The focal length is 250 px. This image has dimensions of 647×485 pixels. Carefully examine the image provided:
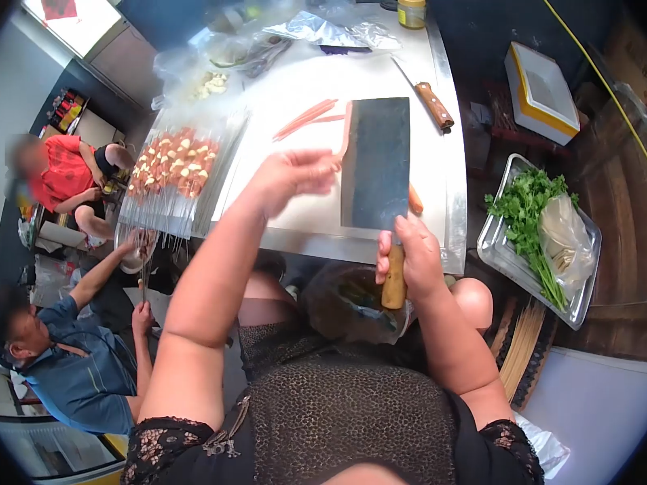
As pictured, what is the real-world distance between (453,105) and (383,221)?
1.032ft

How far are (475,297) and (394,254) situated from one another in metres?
0.182

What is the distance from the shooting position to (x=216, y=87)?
0.560 meters

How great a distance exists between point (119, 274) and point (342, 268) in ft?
2.775

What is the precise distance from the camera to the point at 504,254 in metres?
0.501

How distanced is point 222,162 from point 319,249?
11.17 inches

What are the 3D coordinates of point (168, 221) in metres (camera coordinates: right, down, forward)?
(-0.349, -0.046, 0.482)

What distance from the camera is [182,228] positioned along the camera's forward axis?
0.465 m

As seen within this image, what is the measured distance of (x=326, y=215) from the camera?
0.403 m

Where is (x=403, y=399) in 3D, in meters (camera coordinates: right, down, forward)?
(0.091, 0.179, 0.231)

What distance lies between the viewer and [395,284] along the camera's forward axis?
0.992ft

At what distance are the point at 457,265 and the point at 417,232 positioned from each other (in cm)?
11.6

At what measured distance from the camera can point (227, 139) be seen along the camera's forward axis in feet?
1.609

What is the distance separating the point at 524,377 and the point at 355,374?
2.094 ft

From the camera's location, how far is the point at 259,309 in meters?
0.478

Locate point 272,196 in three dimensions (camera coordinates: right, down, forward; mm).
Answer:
(-62, -56, 293)

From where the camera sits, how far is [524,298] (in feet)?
1.700

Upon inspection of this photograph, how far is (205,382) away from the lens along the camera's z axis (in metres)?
0.230
